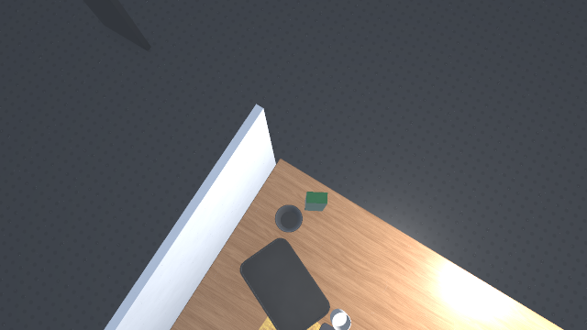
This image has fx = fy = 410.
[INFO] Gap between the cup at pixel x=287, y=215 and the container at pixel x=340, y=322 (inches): 10.1
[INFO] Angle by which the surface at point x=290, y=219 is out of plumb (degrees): 90
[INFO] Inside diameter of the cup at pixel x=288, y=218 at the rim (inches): 3.1
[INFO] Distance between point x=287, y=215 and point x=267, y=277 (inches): 7.7
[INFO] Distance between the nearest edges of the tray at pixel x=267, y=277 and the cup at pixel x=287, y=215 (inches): 1.1
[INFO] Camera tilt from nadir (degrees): 12
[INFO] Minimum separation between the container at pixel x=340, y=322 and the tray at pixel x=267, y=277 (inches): 0.4
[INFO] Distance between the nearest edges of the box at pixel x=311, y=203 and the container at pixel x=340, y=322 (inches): 11.5
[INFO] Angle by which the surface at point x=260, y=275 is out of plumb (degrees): 90
